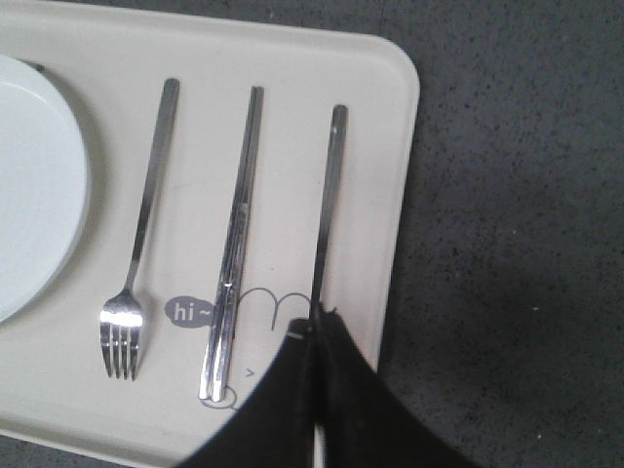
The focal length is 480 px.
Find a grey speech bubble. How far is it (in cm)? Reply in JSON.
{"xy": [187, 311], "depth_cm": 28.6}
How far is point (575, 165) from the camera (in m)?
0.279
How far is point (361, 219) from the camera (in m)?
0.285
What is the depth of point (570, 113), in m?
0.285
